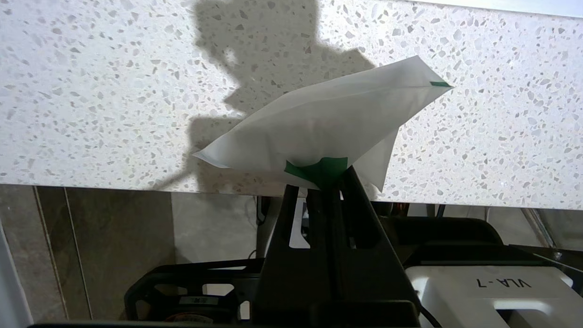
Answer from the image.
### how far is the spot at (423, 244) from the spot at (557, 105) in real life
Tell me briefly.
About 0.250 metres.

### In three-dimensional space, how far apart are the spot at (69, 44) and the spot at (521, 71)? Tell me briefly.
Around 0.273 metres.

### The spot at (207, 306) and the spot at (560, 23): which of them is farther from the lens? Tell me briefly.
The spot at (207, 306) is further.

### Looking at this photo, what's the depth of the spot at (69, 44)? Tell me briefly.
Estimated at 0.174 metres.

### Looking at this photo, what's the depth of the spot at (423, 244)? Tell me briefly.
Estimated at 0.404 metres.

### Quick check: how far is the spot at (59, 210) from the spot at (560, 23)? Tell me briefly.
Estimated: 0.682 metres.

### Which is closer to where the photo was taken from, the spot at (557, 105) or the spot at (59, 210)? Tell me briefly.
The spot at (557, 105).

### what is distance of the spot at (521, 71) to the camera
Tell me briefly.
0.192 metres from the camera.

